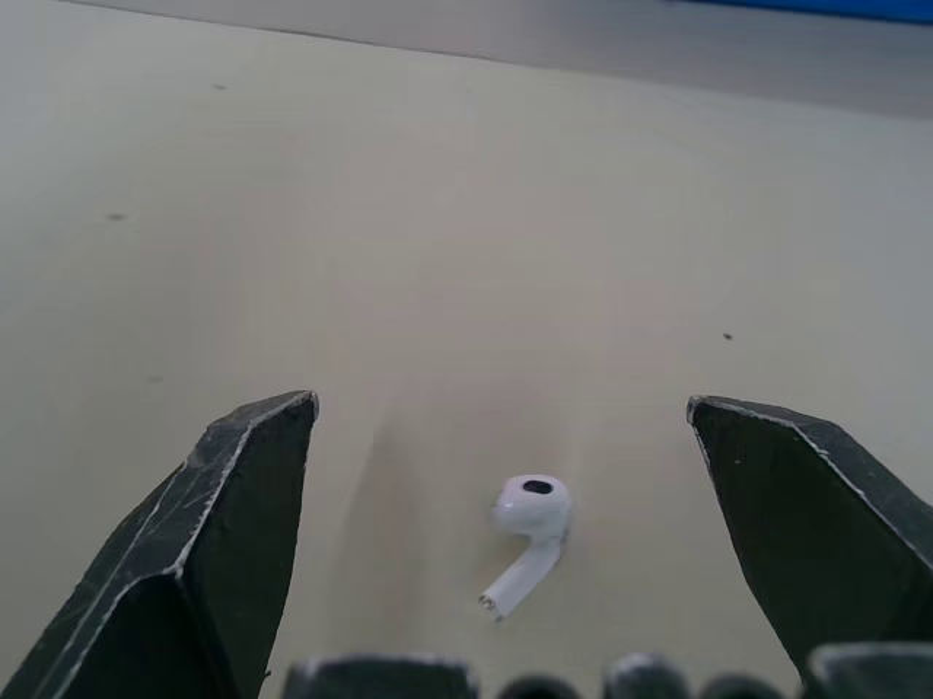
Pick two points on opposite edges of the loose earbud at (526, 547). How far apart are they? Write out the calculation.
Actual size ≈ 2.6 cm
Opposite edges: (519, 603), (537, 475)
Size in the image = √((537 - 519)² + (603 - 475)²) = 129 px
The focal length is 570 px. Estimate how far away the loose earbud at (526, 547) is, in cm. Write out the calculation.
Depth = focal length × actual size / size in the image = 570 × 2.6 / 129 = 11.5 cm
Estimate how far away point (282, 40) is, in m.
0.229
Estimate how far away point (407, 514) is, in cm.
11.9
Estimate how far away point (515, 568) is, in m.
0.113
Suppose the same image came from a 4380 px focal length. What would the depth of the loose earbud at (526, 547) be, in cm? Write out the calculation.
Depth = focal length × actual size / size in the image = 4380 × 2.6 / 129 = 88.3 cm
